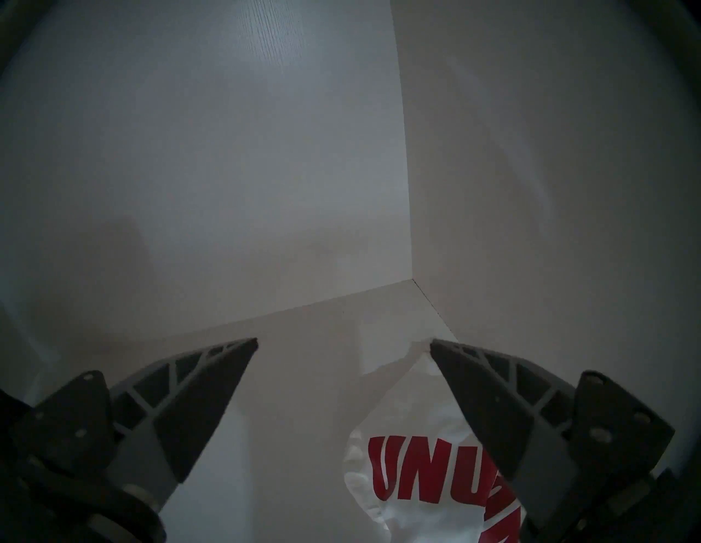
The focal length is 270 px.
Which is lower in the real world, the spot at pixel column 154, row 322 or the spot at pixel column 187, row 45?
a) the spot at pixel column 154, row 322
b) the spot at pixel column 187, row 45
a
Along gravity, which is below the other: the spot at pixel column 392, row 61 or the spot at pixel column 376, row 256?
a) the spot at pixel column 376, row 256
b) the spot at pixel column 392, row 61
a
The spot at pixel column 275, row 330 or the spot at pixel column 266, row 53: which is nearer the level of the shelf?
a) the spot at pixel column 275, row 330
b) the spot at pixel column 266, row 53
a
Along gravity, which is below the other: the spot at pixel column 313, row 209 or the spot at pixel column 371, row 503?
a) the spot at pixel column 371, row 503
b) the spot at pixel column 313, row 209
a
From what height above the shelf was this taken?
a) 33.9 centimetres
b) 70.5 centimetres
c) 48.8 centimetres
a
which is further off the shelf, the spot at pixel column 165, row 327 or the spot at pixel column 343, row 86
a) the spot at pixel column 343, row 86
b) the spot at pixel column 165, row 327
a
